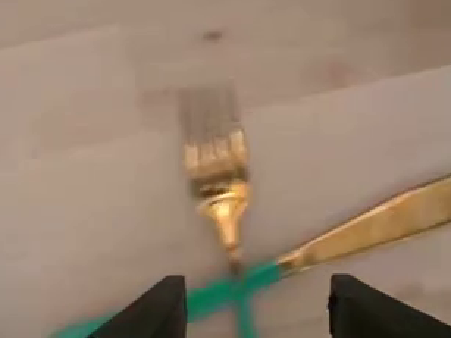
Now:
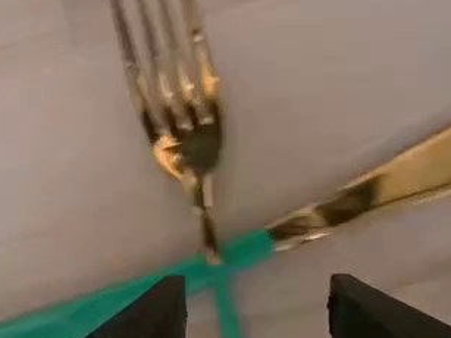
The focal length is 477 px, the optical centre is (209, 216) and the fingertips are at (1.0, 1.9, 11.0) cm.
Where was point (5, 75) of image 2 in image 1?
[95, 145]
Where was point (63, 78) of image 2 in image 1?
[137, 149]
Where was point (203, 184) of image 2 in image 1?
[231, 227]
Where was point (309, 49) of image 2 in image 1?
[310, 136]
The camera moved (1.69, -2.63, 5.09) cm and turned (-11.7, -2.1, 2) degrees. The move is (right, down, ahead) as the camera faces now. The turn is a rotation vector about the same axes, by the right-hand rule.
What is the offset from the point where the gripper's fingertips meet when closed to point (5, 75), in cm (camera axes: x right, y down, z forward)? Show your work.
Same point in image 1: (95, 145)
Lens distortion: small
Corrected for the turn = (95, 145) rotated by (11.7, 2.1, -2) degrees = (104, 46)
Disparity in x = 104 - 5 = 99 px
Pixels from centre = 104 - 209 = -105 px
Depth = (focal length · move right - pixels from centre · move ahead) / disparity = (477 · 1.69 - (-105) · 5.09) / 99 = (806.13 - (-534.45)) / 99 = 1340.58 / 99 = 13.5 cm
Right of the camera = (x - centre x) · depth / focal length = (5 - 209) · 13.5 / 477 = -5.8 cm
Down from the camera = (y - centre y) · depth / focal length = (75 - 216) · 13.5 / 477 = -4.0 cm
From the fingertips = (right, down, depth) - fingertips = (-5.8, -4.0, 13.5) - (1.0, 1.9, 11.0) = (-6.8, -5.9, 2.5) cm
Between the fingers? no
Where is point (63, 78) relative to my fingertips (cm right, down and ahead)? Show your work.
Same point in image 1: (137, 149)
Lens distortion: small
Corrected for the turn = (137, 149) rotated by (11.7, 2.1, -2) degrees = (147, 48)
Disparity in x = 147 - 63 = 84 px
Pixels from centre = 147 - 209 = -62 px
Depth = (focal length · move right - pixels from centre · move ahead) / disparity = (477 · 1.69 - (-62) · 5.09) / 84 = (806.13 - (-315.58)) / 84 = 1121.71 / 84 = 13.4 cm
Right of the camera = (x - centre x) · depth / focal length = (63 - 209) · 13.4 / 477 = -4.1 cm
Down from the camera = (y - centre y) · depth / focal length = (78 - 216) · 13.4 / 477 = -3.9 cm
From the fingertips = (right, down, depth) - fingertips = (-4.1, -3.9, 13.4) - (1.0, 1.9, 11.0) = (-5.1, -5.8, 2.4) cm
Between the fingers? no
